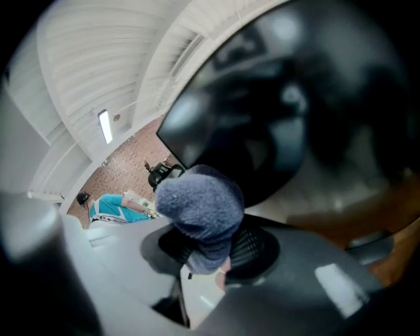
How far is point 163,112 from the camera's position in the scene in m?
3.531

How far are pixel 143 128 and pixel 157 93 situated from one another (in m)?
1.291

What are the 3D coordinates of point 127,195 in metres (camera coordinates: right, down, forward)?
(-2.166, 0.782, 2.035)

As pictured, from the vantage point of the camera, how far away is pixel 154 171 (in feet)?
3.376

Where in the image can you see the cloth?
[200,203]

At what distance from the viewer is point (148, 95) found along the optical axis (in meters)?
2.342

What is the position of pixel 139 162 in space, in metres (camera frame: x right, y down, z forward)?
(-2.224, -0.075, 2.676)

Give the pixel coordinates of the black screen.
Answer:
(295, 98)

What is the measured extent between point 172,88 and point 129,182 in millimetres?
3299

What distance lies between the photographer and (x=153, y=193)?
2812mm

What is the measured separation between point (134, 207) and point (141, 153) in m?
2.413

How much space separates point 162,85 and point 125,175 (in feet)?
9.855

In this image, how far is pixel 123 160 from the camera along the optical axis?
7.718 feet

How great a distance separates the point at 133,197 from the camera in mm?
2145

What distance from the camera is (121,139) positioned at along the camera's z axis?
92.84 inches

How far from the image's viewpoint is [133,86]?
5.050ft
